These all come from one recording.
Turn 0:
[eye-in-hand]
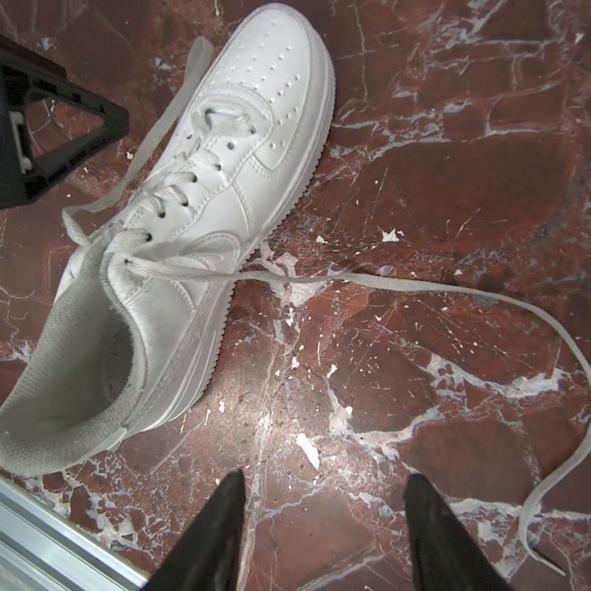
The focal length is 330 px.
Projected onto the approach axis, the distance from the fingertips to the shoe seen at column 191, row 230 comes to 11.2 cm.
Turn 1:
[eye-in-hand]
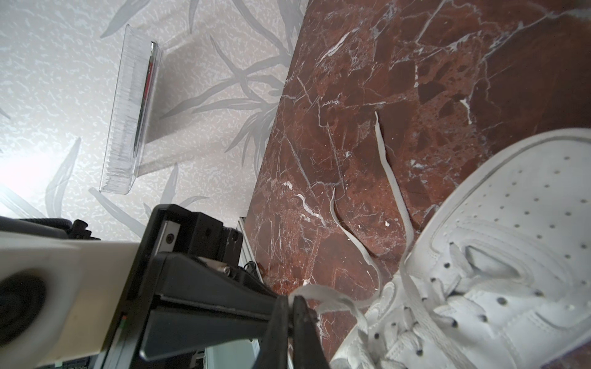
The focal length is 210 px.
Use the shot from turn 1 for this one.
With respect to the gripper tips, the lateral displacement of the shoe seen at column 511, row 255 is 11.8 cm to the right.
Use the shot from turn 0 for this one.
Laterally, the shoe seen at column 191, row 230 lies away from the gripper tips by 6.6 cm to the left.
